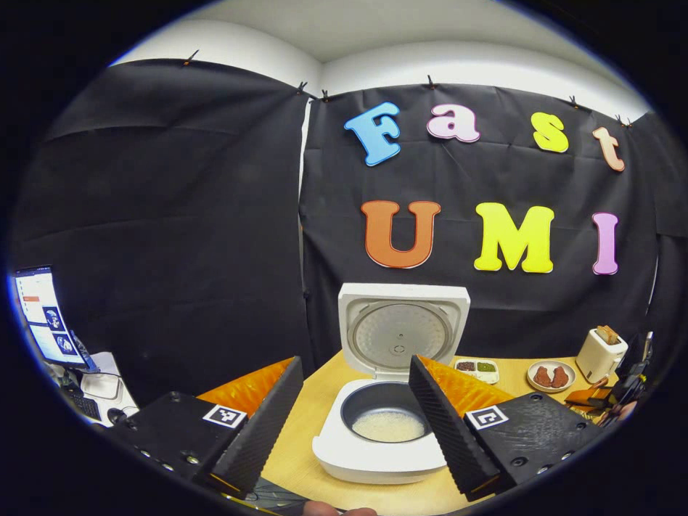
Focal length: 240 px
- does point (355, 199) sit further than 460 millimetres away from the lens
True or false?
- True
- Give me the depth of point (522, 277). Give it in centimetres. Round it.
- Approx. 67 centimetres
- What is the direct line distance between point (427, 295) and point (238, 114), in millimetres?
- Approx. 994 millimetres
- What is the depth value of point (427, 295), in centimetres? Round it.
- Approx. 35 centimetres
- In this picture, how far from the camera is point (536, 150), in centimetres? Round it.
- Approx. 58 centimetres
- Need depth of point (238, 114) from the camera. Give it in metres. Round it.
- Approx. 0.70 metres
